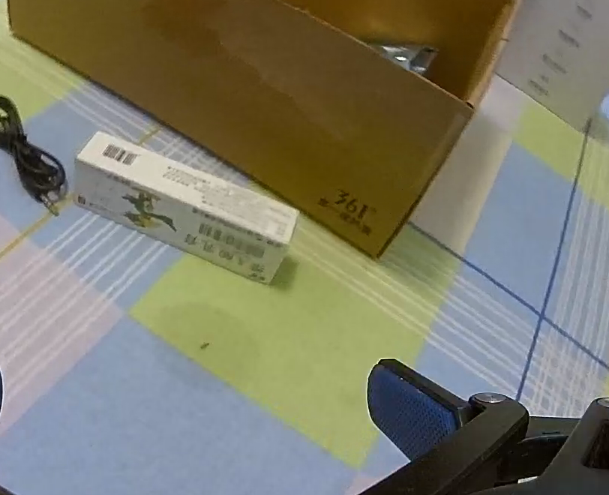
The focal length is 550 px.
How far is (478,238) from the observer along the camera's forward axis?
1.322ft

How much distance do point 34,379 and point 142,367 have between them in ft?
0.178

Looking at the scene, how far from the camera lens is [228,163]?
1.216ft

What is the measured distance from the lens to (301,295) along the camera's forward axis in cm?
32.6

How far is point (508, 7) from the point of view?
0.392 m

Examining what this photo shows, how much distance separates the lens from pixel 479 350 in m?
0.345

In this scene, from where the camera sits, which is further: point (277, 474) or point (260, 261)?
point (260, 261)

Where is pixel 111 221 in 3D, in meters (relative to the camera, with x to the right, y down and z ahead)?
(-0.112, -0.015, 0.313)

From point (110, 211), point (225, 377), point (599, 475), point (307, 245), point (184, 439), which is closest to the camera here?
point (599, 475)

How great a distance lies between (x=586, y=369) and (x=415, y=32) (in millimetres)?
304

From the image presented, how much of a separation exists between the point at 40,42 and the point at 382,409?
1.245ft

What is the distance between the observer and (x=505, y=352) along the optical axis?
351 mm

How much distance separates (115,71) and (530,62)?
41.2 cm

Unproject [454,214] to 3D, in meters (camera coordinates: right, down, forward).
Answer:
(0.113, -0.023, 0.409)

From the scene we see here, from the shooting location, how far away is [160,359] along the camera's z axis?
0.274m

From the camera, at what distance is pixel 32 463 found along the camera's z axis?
221 mm

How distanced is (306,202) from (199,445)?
166 mm

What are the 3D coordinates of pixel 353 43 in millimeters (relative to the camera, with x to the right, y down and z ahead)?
(27, -99, 265)

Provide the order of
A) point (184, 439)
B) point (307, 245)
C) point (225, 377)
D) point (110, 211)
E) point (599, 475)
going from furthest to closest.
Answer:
point (307, 245) → point (110, 211) → point (225, 377) → point (184, 439) → point (599, 475)

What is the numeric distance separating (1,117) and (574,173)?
1.623ft

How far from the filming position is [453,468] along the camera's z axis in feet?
0.242

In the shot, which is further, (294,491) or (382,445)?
(382,445)
